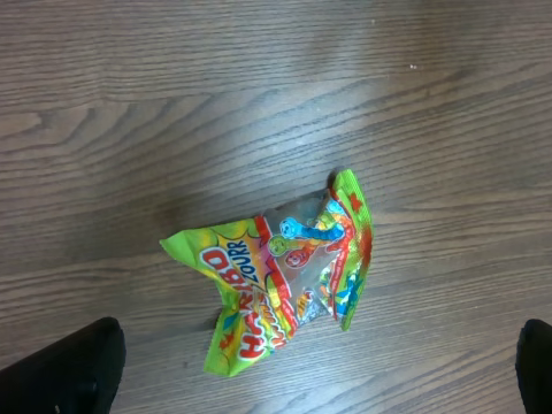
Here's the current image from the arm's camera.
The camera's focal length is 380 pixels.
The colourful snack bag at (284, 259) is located 19 centimetres from the end effector's fingertips.
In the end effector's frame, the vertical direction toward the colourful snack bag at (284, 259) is down.
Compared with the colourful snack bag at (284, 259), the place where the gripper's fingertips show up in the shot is lower.
